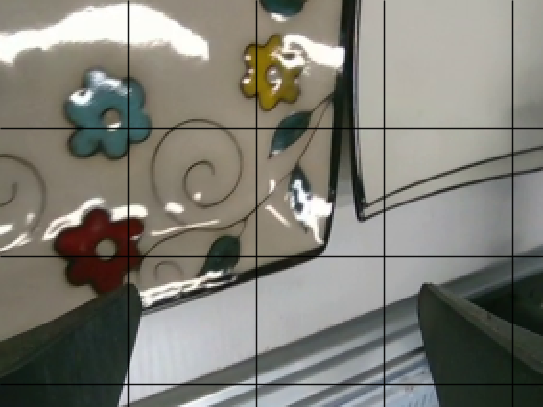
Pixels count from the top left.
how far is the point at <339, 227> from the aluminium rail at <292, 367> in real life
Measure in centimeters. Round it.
Somewhere around 11 centimeters.

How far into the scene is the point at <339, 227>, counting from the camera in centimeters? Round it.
I'd say 32 centimeters.

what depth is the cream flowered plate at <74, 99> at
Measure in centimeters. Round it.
Approximately 19 centimeters.

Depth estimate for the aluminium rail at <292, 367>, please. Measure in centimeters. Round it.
I'd estimate 34 centimeters.

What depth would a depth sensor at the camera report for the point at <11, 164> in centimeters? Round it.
Estimated at 18 centimeters.

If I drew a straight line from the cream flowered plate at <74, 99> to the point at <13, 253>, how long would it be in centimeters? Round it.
I'd say 6 centimeters.

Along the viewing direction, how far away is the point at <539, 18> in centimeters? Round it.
35 centimeters from the camera.

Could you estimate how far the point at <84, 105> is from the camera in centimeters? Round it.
The camera is 19 centimeters from the point at <84, 105>.

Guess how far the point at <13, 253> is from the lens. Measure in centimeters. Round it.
About 19 centimeters from the camera.

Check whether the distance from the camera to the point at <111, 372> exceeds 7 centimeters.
Yes

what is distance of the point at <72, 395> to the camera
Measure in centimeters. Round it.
Depth: 10 centimeters.

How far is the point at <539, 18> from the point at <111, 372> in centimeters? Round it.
I'd say 37 centimeters.

